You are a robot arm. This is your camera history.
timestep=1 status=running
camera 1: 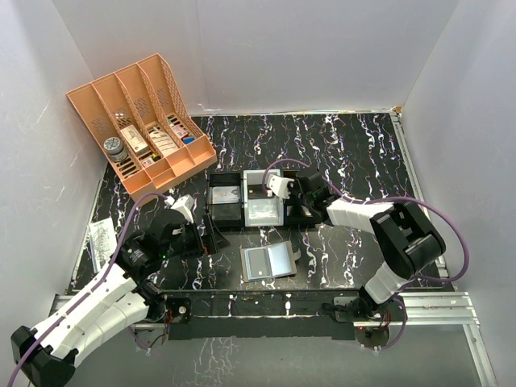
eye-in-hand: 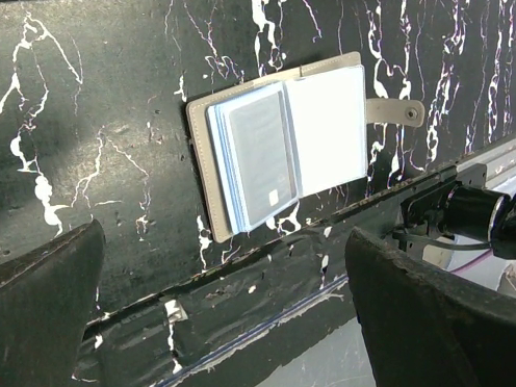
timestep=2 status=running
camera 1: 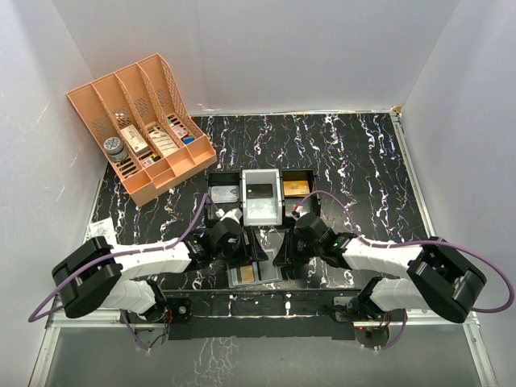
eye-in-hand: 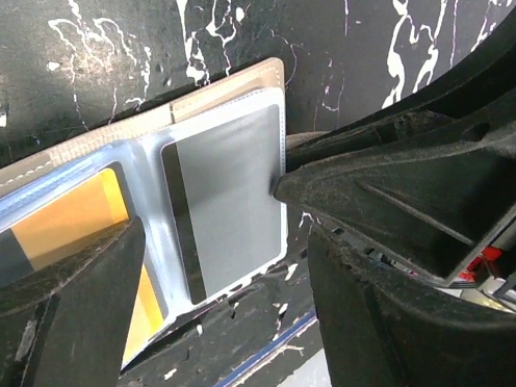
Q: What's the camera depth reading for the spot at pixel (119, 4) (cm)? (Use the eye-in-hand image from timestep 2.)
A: Roughly 11.8 cm.
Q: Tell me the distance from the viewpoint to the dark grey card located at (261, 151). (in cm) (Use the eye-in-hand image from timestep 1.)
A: Roughly 28.8 cm.
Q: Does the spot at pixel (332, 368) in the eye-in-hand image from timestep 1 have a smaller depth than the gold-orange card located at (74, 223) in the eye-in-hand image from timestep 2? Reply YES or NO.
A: NO.
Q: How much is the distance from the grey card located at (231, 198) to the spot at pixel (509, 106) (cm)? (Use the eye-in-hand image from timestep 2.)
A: Roughly 10.3 cm.
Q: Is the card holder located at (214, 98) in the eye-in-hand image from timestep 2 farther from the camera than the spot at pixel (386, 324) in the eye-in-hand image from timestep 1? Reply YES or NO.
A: YES.
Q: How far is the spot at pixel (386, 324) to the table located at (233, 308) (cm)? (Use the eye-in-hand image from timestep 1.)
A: Roughly 23.1 cm.
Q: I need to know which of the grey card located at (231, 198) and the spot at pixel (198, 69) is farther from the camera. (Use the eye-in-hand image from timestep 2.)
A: The grey card located at (231, 198).
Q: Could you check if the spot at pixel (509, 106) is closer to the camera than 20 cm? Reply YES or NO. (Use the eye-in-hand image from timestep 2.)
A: YES.
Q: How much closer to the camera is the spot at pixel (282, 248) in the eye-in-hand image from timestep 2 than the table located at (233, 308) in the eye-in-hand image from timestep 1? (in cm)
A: 11.8 cm.
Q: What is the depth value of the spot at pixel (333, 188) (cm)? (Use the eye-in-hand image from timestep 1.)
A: Roughly 37.6 cm.
